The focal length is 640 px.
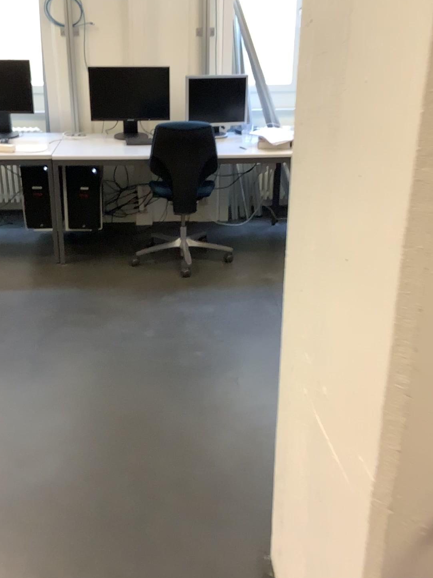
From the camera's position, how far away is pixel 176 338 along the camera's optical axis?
10.8 ft

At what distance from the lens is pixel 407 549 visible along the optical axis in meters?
1.09

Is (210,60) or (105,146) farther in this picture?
(210,60)

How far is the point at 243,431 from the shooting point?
8.47 ft

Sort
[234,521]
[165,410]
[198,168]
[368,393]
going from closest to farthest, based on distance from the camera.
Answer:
1. [368,393]
2. [234,521]
3. [165,410]
4. [198,168]

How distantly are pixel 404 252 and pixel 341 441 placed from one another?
417 mm

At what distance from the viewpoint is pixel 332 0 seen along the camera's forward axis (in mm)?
1115

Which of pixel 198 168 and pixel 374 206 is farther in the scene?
pixel 198 168

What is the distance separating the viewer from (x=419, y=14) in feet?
2.63

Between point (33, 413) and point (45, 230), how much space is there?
6.86 feet

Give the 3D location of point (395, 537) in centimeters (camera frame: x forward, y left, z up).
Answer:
(108, -29, -40)

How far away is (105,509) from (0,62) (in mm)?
3394

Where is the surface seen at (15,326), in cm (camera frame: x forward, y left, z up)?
(336, 106, -20)

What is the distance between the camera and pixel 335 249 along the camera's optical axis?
45.0 inches

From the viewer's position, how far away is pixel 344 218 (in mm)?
1091

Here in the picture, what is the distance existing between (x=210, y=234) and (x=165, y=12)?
5.30ft

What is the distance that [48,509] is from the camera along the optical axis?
7.07ft

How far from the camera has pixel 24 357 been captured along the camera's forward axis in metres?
3.07

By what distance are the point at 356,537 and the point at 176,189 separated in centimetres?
308

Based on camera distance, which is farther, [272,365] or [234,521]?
[272,365]

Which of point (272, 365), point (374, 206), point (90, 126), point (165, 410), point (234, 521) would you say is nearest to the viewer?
point (374, 206)

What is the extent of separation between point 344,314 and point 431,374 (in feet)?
0.66

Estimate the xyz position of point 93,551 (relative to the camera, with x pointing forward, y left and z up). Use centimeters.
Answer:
(200, 38, -81)
